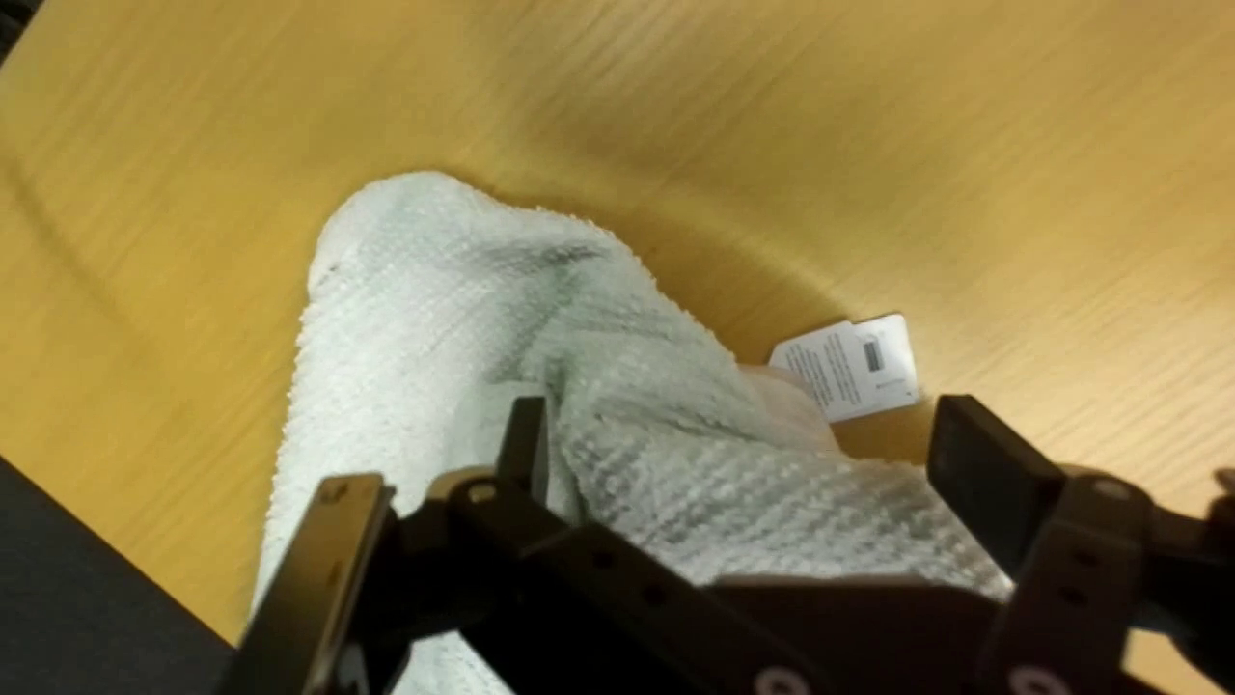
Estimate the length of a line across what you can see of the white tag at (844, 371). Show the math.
Real size ≈ 3.5 cm
Opposite edges: (833, 324), (855, 418)
Apparent size = √((855 − 833)² + (418 − 324)²) = 97 px
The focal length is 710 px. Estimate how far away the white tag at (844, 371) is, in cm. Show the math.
Depth = focal length × real size / apparent size = 710 × 3.5 / 97 = 25.6 cm
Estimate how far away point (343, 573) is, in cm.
9.0
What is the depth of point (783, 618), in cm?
8.6
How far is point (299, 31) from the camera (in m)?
0.22
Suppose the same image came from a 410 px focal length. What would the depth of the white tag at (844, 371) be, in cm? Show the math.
Depth = focal length × real size / apparent size = 410 × 3.5 / 97 = 14.8 cm
